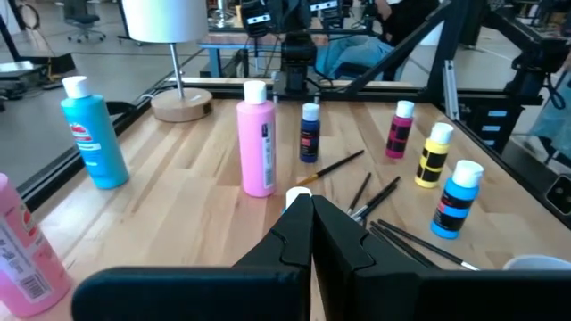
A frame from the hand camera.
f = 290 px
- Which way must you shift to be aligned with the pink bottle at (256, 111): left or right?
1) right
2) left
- 2
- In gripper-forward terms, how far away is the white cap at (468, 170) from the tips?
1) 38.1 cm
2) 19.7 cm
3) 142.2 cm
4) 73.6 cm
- 2
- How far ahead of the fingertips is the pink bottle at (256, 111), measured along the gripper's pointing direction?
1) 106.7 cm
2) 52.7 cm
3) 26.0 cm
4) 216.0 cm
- 3
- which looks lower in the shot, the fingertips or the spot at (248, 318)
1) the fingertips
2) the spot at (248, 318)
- 2
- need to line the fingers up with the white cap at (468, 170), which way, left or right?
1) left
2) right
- 2
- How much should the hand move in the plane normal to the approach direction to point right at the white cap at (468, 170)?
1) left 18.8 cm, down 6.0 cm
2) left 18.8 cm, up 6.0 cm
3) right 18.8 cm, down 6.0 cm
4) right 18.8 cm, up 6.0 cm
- 3
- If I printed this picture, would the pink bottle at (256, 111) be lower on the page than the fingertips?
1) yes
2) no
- 2
